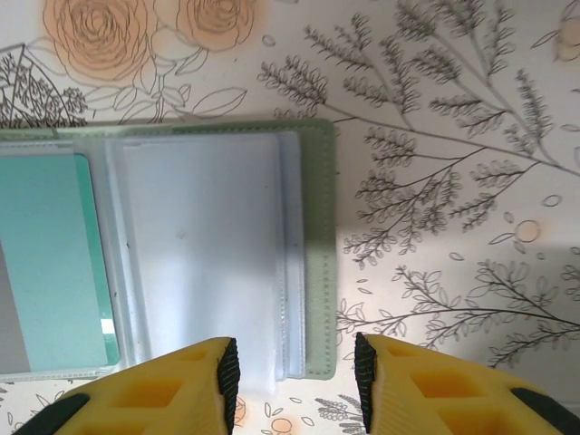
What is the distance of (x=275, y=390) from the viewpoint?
6.01 inches

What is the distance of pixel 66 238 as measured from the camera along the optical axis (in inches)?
5.21

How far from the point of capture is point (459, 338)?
5.67 inches

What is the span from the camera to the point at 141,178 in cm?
12.7

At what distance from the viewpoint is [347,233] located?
0.446 ft

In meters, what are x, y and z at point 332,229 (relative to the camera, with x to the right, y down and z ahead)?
(0.015, 0.005, 0.136)

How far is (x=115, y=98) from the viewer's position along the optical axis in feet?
0.419

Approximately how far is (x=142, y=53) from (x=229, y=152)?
46 mm

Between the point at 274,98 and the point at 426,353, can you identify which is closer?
the point at 426,353

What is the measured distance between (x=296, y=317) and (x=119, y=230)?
0.252 ft

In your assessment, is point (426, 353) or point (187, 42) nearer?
point (426, 353)

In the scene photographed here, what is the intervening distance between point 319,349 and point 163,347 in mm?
64

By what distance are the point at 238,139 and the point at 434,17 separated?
0.257 feet

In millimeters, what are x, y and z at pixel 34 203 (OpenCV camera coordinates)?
(-95, -5, 130)

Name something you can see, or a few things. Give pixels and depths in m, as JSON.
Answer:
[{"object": "teal card", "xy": [45, 263], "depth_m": 0.135}]

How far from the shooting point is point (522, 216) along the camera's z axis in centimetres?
13.2

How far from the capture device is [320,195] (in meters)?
0.133
